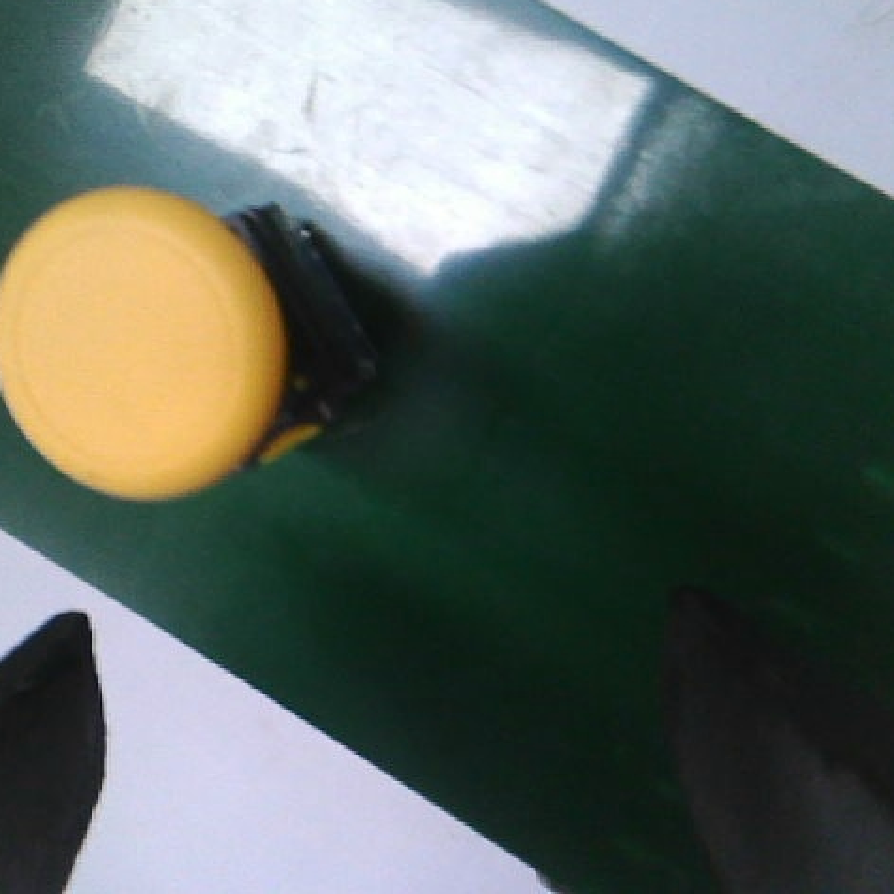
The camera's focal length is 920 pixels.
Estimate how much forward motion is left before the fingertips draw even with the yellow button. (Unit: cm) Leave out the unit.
1.2

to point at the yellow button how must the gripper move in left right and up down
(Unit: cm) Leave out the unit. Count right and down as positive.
(-3.2, -4.1)

